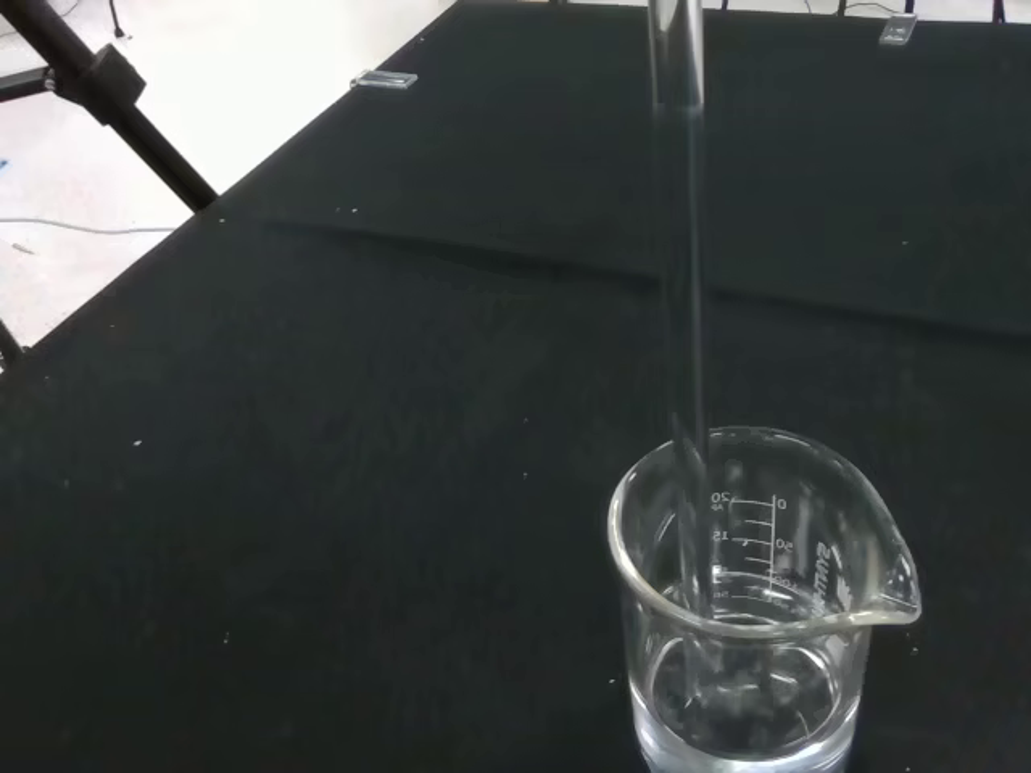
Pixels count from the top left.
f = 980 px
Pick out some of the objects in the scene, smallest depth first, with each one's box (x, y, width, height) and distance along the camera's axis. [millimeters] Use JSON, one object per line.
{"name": "clear glass beaker", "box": [607, 427, 314, 346], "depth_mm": 266}
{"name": "black metal stand", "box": [0, 0, 217, 366], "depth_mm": 562}

